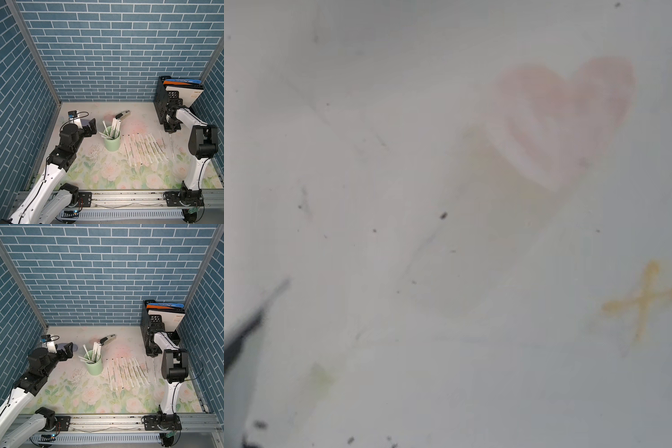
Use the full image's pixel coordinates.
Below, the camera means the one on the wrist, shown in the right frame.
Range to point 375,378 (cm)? about 18.0 cm
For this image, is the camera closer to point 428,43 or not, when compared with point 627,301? yes
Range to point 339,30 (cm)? about 12.8 cm
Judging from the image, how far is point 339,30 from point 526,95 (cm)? about 5.0 cm
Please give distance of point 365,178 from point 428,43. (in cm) about 3.3 cm
